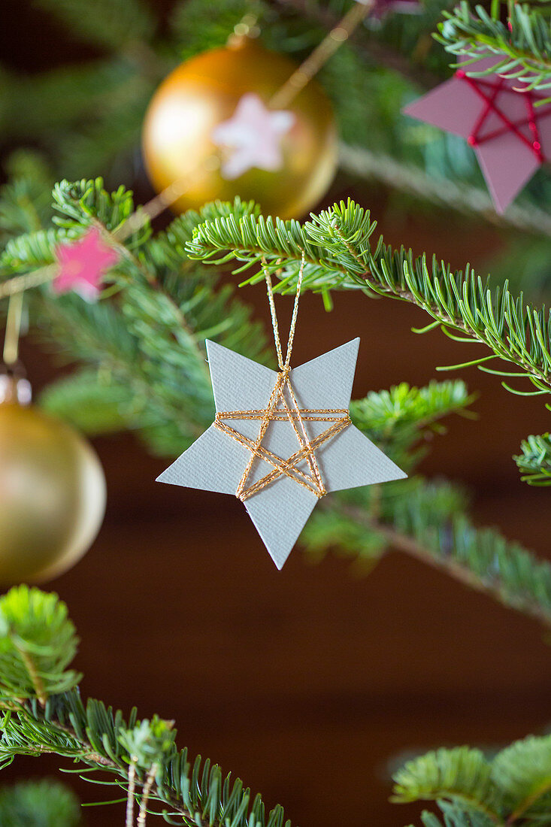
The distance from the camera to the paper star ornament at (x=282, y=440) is 312 mm.
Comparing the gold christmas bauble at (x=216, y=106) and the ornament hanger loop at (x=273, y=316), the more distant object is the gold christmas bauble.
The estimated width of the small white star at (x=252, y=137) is 27 mm.
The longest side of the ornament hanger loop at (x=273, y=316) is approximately 32 mm.
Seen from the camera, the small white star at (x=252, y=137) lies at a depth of 395 mm.
